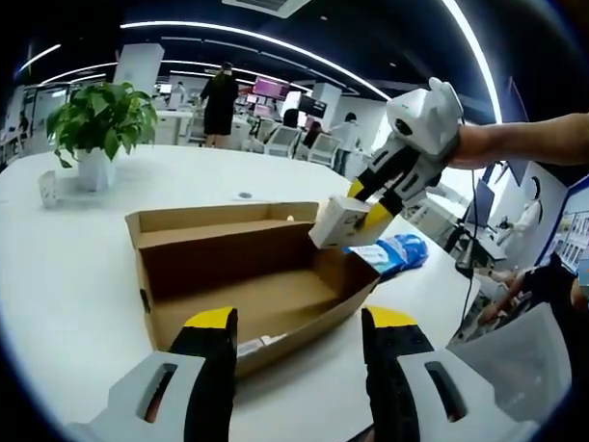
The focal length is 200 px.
The distance from the camera to the small white carton located at 339,221 comes out to 22.0 cm.
Weighing the blue-and-white packet located at 395,253 against the brown cardboard shoe box located at 238,280 for camera distance, the nearer is the brown cardboard shoe box.
Looking through the camera, the point at 340,108 is about 610.1 cm away.
A straight line from the brown cardboard shoe box located at 238,280 to the point at 170,212 would be 18.2 cm long.
The segment joining the small white carton located at 339,221 and the blue-and-white packet located at 395,253 has a length of 32.2 cm.
In this image, the depth of the point at 395,132 is roughly 20.4 cm.
The point at 154,238 has a depth from the camera of 28.4 cm.
For the point at 154,155 versus the point at 361,259, closer to the camera is the point at 361,259.
